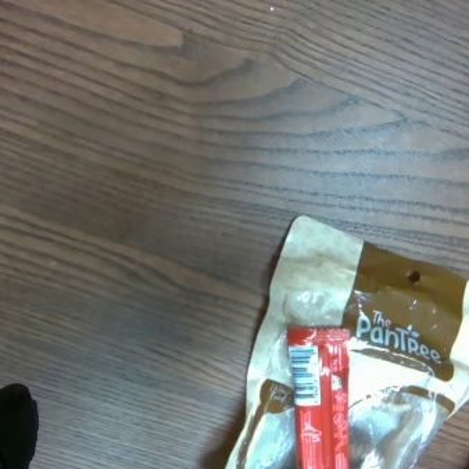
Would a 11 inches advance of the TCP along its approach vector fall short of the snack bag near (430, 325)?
no
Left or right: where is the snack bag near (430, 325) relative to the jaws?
I'm going with right.
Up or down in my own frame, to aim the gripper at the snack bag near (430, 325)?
You'd move down.
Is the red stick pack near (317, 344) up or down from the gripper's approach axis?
It's down in the gripper's frame.
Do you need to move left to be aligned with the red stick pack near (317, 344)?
no
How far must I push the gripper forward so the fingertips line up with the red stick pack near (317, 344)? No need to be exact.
Around 13 centimetres forward.
